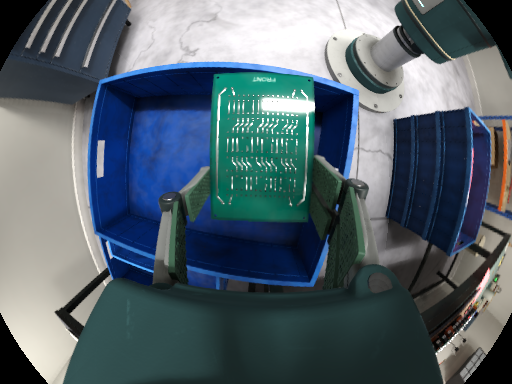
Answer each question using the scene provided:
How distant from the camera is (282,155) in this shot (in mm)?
171

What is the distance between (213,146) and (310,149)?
0.102 m

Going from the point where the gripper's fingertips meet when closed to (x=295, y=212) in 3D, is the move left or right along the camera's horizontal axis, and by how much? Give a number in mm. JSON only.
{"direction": "right", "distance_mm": 38}

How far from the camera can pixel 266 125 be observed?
0.542 ft

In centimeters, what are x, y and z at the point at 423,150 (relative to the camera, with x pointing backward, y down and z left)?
(-52.2, -20.1, -81.1)

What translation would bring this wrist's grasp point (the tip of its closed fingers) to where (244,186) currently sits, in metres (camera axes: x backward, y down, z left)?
(-0.003, 0.001, 0.017)

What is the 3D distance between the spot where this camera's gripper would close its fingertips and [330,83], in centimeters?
23.4

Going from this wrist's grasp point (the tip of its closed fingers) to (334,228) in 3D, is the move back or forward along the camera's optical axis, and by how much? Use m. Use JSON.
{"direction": "back", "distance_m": 0.046}

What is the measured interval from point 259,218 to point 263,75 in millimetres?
158

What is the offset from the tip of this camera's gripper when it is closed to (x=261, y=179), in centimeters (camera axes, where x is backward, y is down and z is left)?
(-0.1, -0.6, -0.1)

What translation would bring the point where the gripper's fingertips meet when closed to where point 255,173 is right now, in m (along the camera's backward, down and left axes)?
(0.000, -0.012, 0.006)

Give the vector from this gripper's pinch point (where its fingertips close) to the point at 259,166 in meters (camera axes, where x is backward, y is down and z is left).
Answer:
(0.001, -0.019, 0.002)

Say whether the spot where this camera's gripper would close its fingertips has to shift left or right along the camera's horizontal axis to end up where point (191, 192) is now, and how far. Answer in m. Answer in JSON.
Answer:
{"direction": "left", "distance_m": 0.058}

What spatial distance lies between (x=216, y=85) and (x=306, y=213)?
0.173m

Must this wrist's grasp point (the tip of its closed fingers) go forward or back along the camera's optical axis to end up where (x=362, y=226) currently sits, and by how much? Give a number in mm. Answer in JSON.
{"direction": "back", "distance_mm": 106}

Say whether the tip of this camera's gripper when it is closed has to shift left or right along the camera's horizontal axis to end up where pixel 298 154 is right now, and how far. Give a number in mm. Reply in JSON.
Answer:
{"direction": "right", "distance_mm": 39}

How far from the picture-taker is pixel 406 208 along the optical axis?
25.68 inches

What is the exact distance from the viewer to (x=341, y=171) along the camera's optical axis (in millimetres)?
285

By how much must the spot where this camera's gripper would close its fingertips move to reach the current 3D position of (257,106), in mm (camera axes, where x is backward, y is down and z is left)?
(15, -81, 4)

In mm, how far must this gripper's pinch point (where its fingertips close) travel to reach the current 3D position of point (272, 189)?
13
